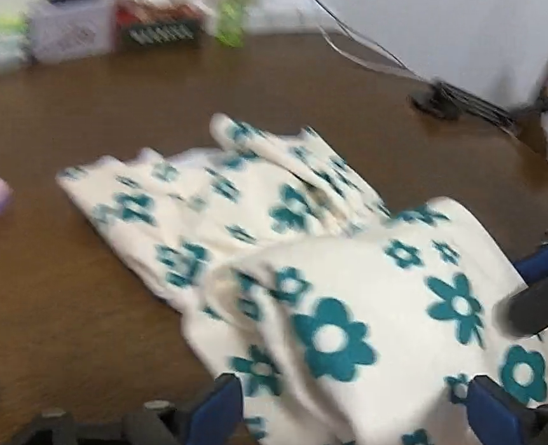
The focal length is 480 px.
**Which of the spot at pixel (392, 196) and the spot at pixel (259, 14) is the camera farther from? Answer in a sentence.**
The farther one is the spot at pixel (259, 14).

**Estimate the extra distance from the camera to the spot at pixel (505, 327) compared with the spot at pixel (152, 412). [cm] Tell me briefly.**
About 7.4cm further away.

**quick q: the spot at pixel (56, 20) farther from cam than the spot at pixel (0, 118)?**
yes

**how far apart the spot at pixel (259, 14) and the spot at pixel (0, 118)
[cm] Tell me briefly.**
About 37.4cm, straight-line.

**What's the camera depth reading for the spot at pixel (123, 213)? [cm] Tell me briefly.**
Estimated at 26.8cm.

**Work out how far the spot at pixel (392, 196) is from the spot at pixel (123, 213). [cm] Tell me briefly.**
Just about 20.0cm.

